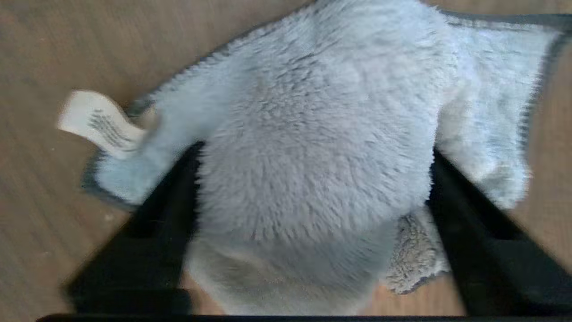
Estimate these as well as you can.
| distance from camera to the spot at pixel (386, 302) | 6.2 in |
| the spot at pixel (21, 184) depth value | 4.9 in |
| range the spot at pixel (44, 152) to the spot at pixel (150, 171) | 1.9 in |
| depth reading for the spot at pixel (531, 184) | 5.1 in |
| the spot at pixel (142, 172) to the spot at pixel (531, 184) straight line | 6.6 in |
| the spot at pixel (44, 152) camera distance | 4.8 in |
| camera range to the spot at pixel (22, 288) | 5.4 in |
